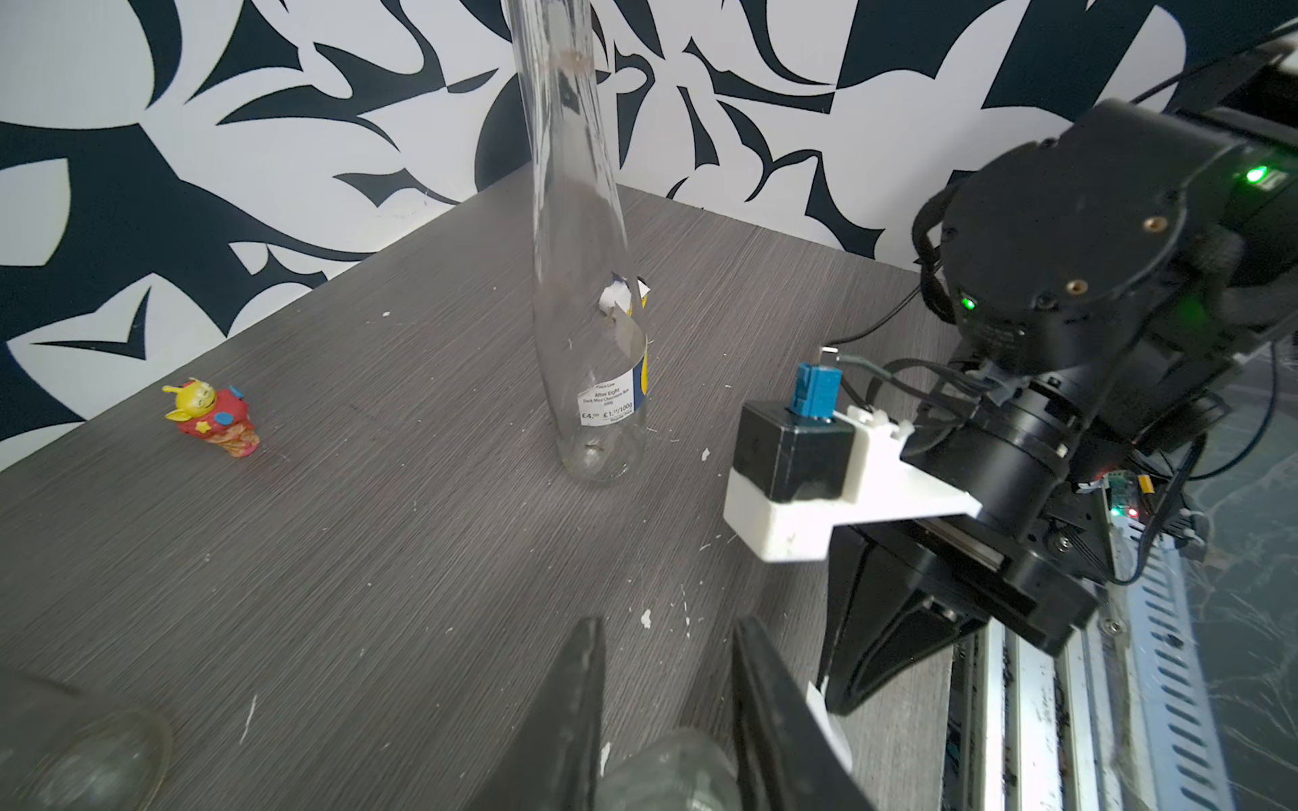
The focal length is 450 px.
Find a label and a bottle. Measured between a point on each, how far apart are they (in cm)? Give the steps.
Label: at (610, 401), depth ≈ 30.2 cm
Bottle: at (588, 294), depth ≈ 25.8 cm
Difference in the image plane ≈ 5.8 cm
Depth difference = 30.2 − 25.8 = 4.4 cm
Straight-line distance = √(difference in the image plane² + depth difference²) = √(5.8² + 4.4²) = 7.3 cm
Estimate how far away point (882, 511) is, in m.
0.158
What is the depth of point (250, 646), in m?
0.294
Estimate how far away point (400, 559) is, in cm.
33.3
